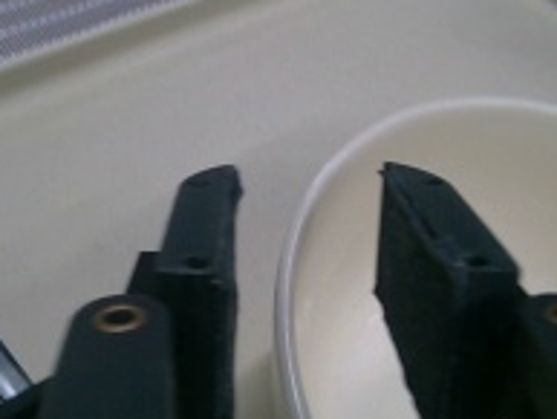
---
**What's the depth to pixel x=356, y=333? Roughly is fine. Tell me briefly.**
Roughly 17 centimetres from the viewpoint.

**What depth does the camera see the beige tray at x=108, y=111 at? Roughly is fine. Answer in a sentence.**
It's 20 centimetres away.

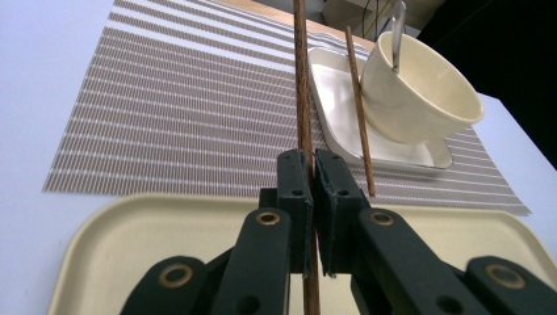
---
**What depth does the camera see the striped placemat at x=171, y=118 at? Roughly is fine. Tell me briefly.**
Around 20 centimetres.

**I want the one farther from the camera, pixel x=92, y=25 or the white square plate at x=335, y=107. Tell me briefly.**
the white square plate at x=335, y=107

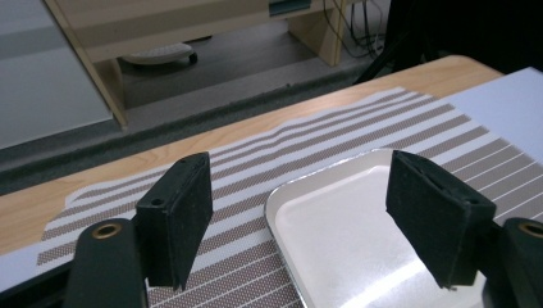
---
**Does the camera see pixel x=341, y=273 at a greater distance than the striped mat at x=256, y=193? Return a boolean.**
False

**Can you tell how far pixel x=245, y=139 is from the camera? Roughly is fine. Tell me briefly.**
Somewhere near 34 centimetres.

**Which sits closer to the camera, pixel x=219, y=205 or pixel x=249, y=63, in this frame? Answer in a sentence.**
It looks like pixel x=219, y=205 is nearer.

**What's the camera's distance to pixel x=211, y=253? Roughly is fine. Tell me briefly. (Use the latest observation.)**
Maybe 22 centimetres.

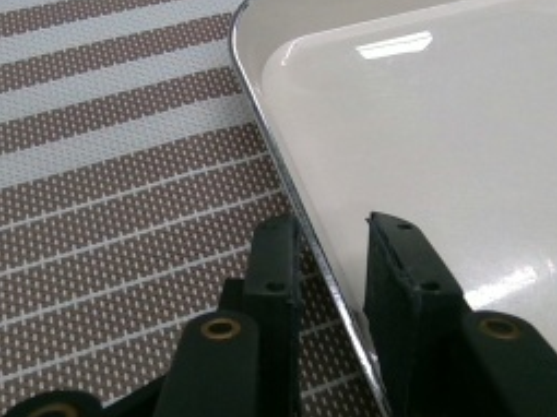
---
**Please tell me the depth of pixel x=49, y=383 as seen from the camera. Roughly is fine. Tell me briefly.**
10 centimetres.

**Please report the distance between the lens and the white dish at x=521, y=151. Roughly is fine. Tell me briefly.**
Around 13 centimetres.

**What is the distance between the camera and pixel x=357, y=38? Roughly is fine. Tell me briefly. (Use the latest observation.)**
About 16 centimetres from the camera.

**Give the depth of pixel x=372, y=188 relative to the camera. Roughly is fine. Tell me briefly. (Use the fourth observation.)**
Estimated at 13 centimetres.

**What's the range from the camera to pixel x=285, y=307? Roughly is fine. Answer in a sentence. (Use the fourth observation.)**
Its depth is about 7 centimetres.

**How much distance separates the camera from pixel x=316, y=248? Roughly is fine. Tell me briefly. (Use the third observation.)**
Somewhere near 22 centimetres.

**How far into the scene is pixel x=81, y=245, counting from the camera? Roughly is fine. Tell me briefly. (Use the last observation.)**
Roughly 12 centimetres from the viewpoint.

